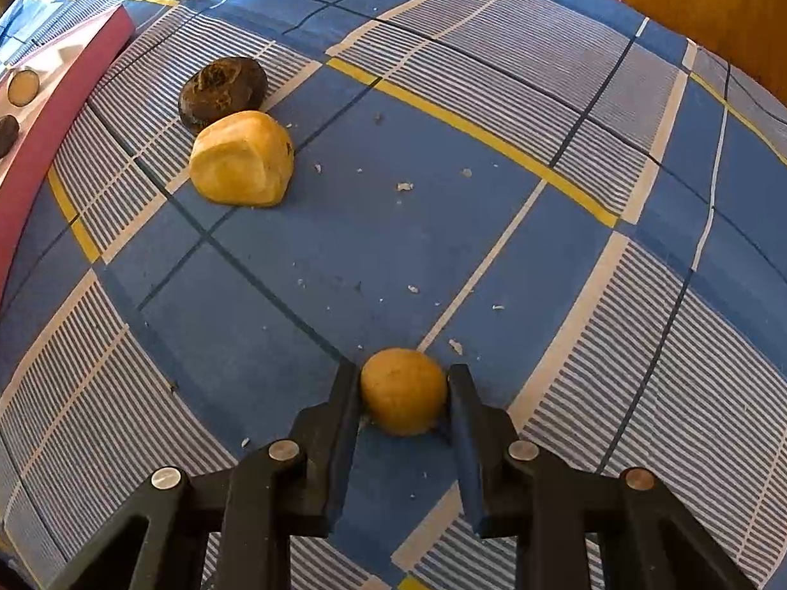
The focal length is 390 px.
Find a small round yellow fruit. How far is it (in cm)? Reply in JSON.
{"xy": [404, 394], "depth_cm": 10.7}
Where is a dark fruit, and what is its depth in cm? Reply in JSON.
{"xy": [223, 90], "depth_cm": 15.1}
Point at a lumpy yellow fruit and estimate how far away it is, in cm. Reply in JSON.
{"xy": [242, 158], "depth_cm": 13.6}
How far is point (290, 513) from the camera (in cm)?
6.4
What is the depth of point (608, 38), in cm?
19.5
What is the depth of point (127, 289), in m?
0.137
